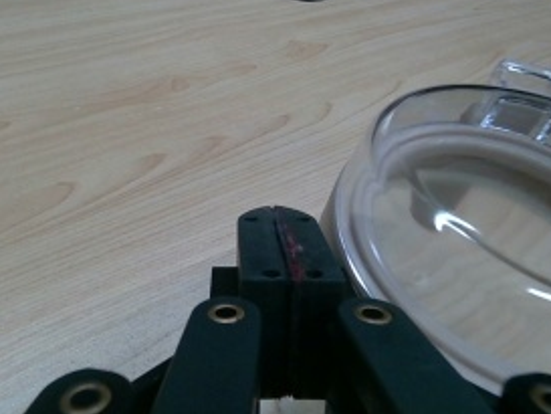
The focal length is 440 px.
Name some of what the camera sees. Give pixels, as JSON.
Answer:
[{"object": "clear glass jar", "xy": [507, 229]}]

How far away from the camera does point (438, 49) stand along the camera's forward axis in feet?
1.19

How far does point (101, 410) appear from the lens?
53mm

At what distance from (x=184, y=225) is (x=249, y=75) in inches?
5.40

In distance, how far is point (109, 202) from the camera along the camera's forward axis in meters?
0.21

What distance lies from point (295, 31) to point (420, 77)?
3.99 inches

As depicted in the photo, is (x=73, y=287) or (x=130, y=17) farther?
(x=130, y=17)

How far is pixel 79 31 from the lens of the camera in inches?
12.13

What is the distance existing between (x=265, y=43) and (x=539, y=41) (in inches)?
9.33

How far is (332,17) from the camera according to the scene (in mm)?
376

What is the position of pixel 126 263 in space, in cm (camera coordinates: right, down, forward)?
(-6.6, 2.5, 18.7)

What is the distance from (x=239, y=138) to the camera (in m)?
0.26

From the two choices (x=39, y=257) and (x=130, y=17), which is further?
(x=130, y=17)

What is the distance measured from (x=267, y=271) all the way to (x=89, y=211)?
0.483ft

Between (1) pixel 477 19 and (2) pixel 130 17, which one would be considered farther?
(1) pixel 477 19

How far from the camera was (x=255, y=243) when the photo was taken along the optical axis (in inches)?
3.80

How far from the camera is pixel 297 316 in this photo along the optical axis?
0.268ft

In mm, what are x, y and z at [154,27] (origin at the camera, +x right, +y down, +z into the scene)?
(-92, -136, 326)
